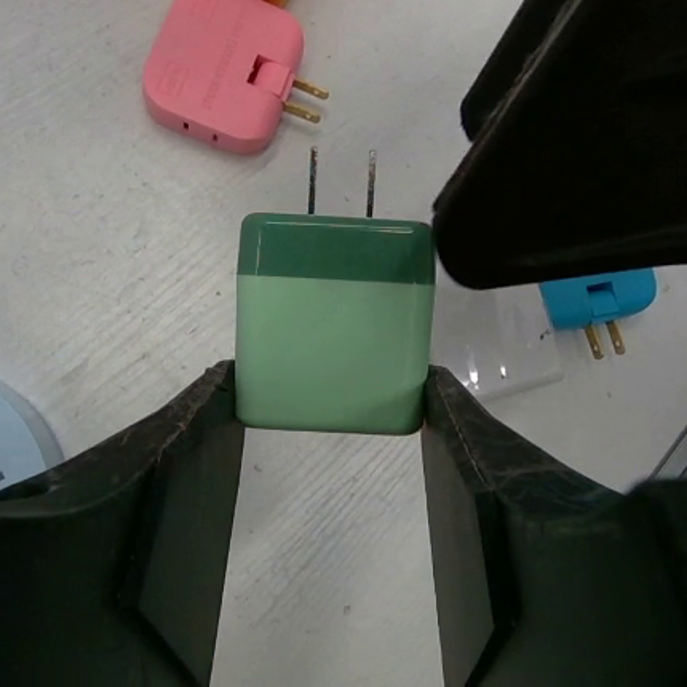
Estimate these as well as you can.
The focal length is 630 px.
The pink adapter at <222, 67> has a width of 5.8 cm.
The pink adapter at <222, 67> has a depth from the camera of 25.8 cm.
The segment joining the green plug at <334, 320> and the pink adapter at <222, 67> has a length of 17.4 cm.
